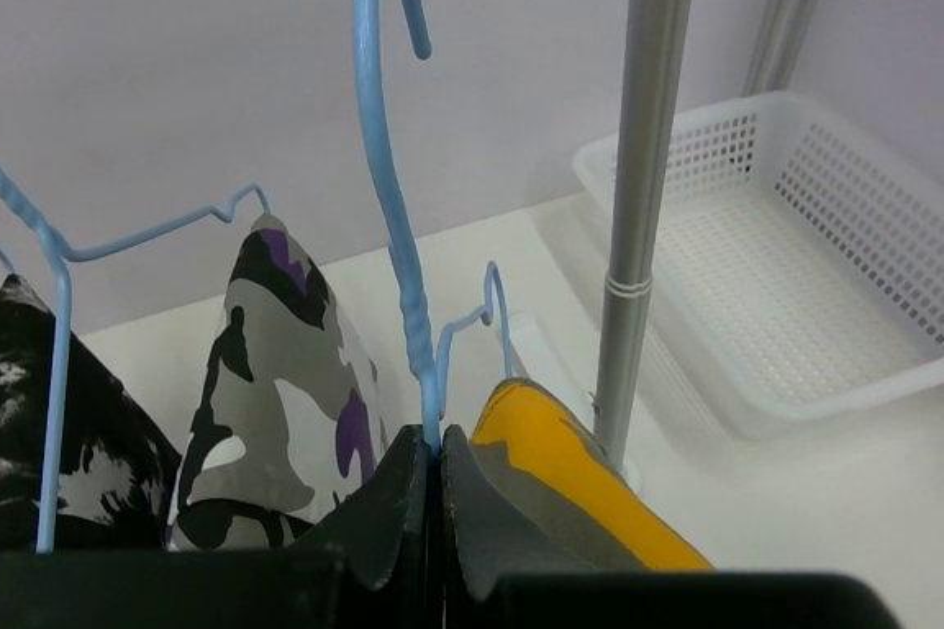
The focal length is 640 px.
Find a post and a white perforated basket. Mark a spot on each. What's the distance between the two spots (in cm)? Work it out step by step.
Post: pixel (777, 56), depth ≈ 65.6 cm
White perforated basket: pixel (800, 261), depth ≈ 63.7 cm
Difference across the image ≈ 21.6 cm
Depth difference = 65.6 - 63.7 = 1.9 cm
Straight-line distance = √(difference across the image² + depth difference²) = √(21.6² + 1.9²) = 21.7 cm
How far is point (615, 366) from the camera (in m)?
0.36
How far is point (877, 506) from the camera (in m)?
0.49
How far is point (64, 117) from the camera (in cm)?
53.5
